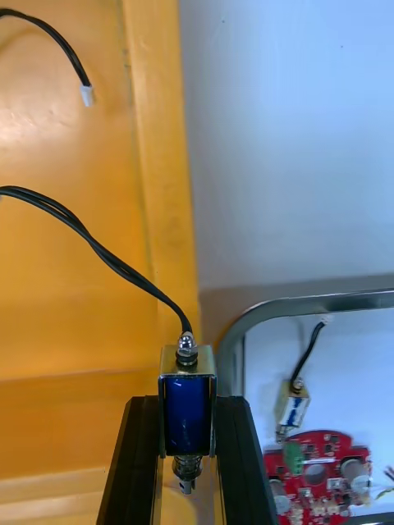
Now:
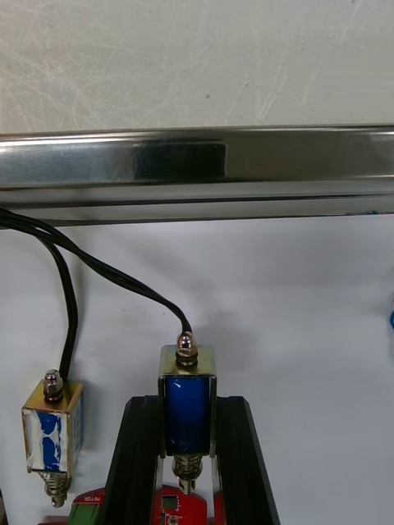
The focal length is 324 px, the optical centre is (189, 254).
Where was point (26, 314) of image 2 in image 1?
[279, 350]
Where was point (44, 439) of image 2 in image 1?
[292, 410]
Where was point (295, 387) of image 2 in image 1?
out of view
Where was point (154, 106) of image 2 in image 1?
[355, 252]
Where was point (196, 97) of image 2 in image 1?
[375, 246]
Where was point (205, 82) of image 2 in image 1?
[380, 240]
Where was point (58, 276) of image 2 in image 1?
[298, 331]
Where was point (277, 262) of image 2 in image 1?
out of view
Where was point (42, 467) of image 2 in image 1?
[287, 424]
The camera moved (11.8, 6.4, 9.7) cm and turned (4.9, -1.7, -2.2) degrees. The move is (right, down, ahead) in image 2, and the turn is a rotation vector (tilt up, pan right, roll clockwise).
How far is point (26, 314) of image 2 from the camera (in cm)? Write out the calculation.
Match in image 1: (279, 350)
Lens distortion: small
With the camera's turn undone = (279, 350) rotated by (-4.9, 1.7, 2.2) degrees = (288, 386)
Parallax in x = 288 - 26 = 262 px
Pixels from centre = 288 - 189 = 99 px
Depth = (focal length * move right - pixels from centre * move ahead) / parallax = (324 * 11.8 - 99 * 9.7) / 262 = (3823.2 - 960.3) / 262 = 2862.9 / 262 = 10.9 cm
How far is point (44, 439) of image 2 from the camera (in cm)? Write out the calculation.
Match in image 1: (292, 410)
Lens distortion: small
With the camera's turn undone = (292, 410) rotated by (-4.9, 1.7, 2.2) degrees = (301, 452)
Parallax in x = 301 - 44 = 257 px
Pixels from centre = 301 - 189 = 112 px
Depth = (focal length * move right - pixels from centre * move ahead) / parallax = (324 * 11.8 - 112 * 9.7) / 257 = (3823.2 - 1086.4) / 257 = 2736.8 / 257 = 10.6 cm
